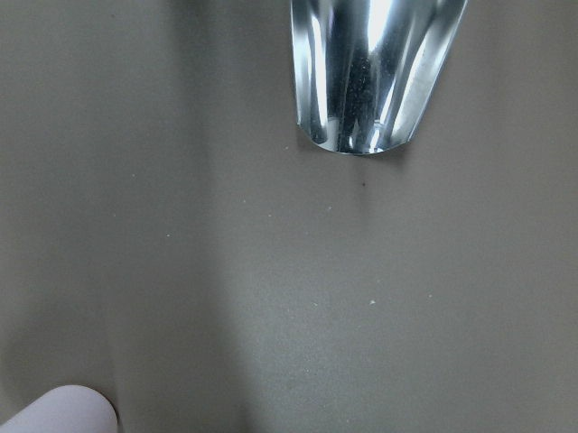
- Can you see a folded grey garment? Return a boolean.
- False
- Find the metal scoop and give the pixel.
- (379, 72)
